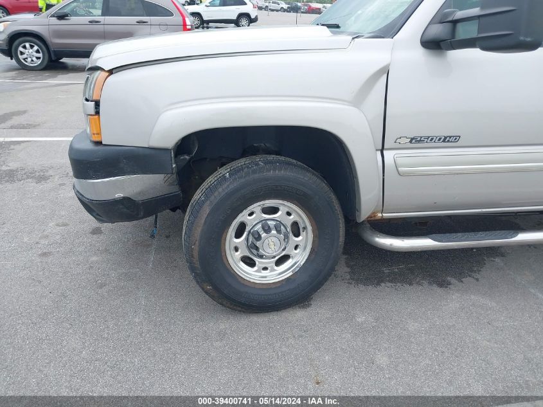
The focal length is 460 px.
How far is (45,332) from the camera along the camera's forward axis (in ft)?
8.42

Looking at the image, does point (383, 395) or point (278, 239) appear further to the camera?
point (278, 239)

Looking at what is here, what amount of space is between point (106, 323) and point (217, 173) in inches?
42.4

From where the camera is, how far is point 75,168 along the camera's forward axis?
245cm

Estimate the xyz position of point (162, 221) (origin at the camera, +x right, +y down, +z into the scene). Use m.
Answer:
(-0.89, 0.15, 3.81)

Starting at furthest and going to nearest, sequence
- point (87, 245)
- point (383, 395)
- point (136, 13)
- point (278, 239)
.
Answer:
point (136, 13) → point (87, 245) → point (278, 239) → point (383, 395)

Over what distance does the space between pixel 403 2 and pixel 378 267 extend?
1696 millimetres

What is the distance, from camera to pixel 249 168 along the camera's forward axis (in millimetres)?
2443

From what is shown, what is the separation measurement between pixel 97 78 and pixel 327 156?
136 cm

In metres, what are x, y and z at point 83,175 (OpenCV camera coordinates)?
(-0.98, -0.15, 2.43)

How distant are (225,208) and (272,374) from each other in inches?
34.3

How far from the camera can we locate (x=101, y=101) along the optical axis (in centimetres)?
234

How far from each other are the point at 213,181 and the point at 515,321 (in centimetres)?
193

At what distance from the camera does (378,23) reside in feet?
8.85

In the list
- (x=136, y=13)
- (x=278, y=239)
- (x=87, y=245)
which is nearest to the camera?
(x=278, y=239)

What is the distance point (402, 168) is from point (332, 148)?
409 mm

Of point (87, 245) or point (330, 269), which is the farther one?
point (87, 245)

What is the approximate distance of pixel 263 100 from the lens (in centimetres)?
230

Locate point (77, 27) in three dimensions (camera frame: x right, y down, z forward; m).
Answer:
(-4.30, -3.89, 10.25)

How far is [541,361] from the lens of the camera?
2396mm

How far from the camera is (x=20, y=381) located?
2.23 meters

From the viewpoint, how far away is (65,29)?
10234 millimetres
